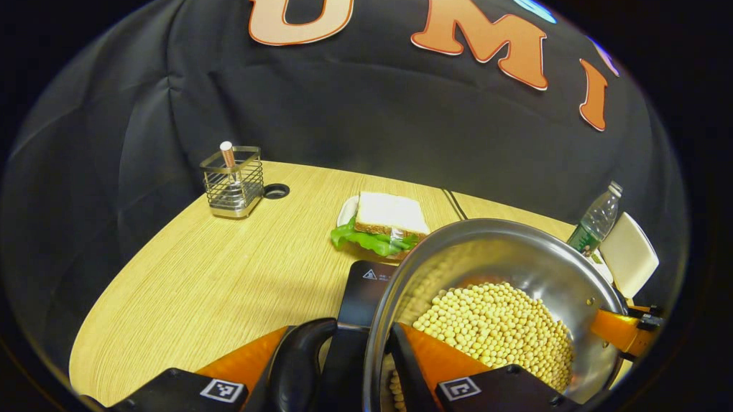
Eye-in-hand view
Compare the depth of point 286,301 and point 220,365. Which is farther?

point 286,301

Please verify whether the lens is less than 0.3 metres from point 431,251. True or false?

true

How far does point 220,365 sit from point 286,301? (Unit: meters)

0.231 metres

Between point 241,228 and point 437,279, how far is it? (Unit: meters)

0.366 metres

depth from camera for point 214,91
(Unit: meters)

0.556 metres

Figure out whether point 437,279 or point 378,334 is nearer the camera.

point 378,334

